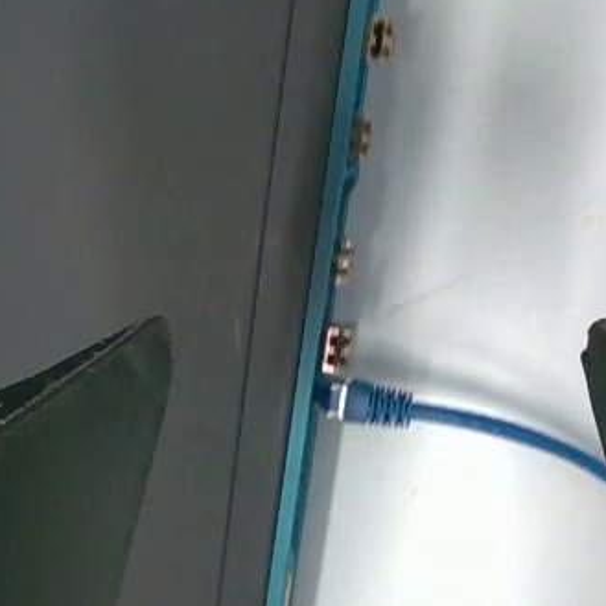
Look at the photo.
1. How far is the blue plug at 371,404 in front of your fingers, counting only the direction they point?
Around 3.2 cm.
